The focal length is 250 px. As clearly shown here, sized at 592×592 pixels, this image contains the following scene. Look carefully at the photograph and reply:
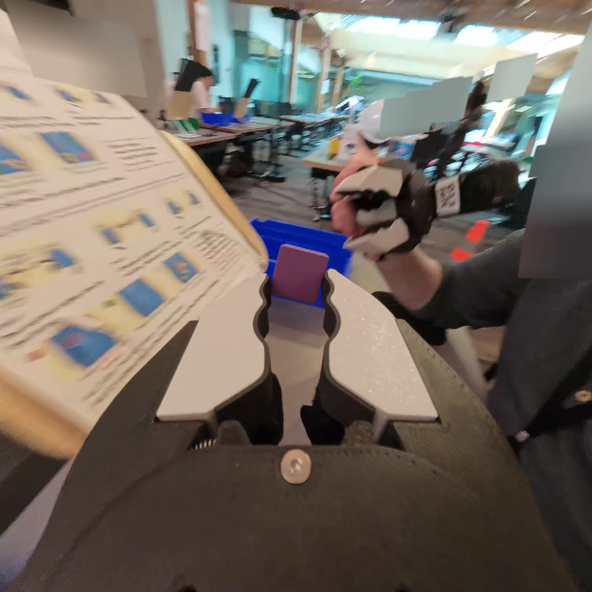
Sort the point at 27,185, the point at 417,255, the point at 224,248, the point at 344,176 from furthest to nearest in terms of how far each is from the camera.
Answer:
the point at 344,176 > the point at 417,255 > the point at 224,248 > the point at 27,185

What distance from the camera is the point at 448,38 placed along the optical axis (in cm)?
499.3

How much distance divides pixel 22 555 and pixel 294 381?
0.33 m

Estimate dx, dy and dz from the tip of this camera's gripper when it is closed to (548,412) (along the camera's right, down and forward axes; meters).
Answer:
(0.298, 0.148, 0.151)

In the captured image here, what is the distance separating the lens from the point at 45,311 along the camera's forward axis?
174 mm

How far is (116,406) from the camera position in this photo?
0.06m

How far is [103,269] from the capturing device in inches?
8.37

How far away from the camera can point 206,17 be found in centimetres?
333.9

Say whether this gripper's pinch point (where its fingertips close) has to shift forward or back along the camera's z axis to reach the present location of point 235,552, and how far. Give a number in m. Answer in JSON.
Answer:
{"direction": "back", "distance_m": 0.104}

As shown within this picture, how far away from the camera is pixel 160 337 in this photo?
22.6 centimetres

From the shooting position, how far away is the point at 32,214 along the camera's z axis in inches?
7.43

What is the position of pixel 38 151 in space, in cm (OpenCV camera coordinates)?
(-21.7, -12.1, 20.9)

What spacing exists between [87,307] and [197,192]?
0.21 meters

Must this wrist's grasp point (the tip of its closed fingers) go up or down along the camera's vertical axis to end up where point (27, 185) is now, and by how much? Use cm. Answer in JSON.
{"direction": "up", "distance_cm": 7.5}

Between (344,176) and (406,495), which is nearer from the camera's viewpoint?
(406,495)

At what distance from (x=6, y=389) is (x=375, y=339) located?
8.40 inches

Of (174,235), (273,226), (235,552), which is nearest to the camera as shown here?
(235,552)

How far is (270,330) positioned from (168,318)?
28.1cm

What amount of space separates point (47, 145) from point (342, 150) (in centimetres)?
203.6

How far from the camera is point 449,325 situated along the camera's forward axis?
19.45 inches

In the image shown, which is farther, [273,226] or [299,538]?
[273,226]

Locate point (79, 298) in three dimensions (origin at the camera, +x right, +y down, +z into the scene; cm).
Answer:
(-16.8, 0.2, 19.2)

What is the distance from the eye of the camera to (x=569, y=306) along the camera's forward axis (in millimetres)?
300

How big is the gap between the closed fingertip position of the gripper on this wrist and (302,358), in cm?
34.2

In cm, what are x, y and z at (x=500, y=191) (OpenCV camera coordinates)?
(19.4, -9.9, 23.5)

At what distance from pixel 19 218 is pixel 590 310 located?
0.55m

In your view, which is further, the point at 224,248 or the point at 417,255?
the point at 417,255
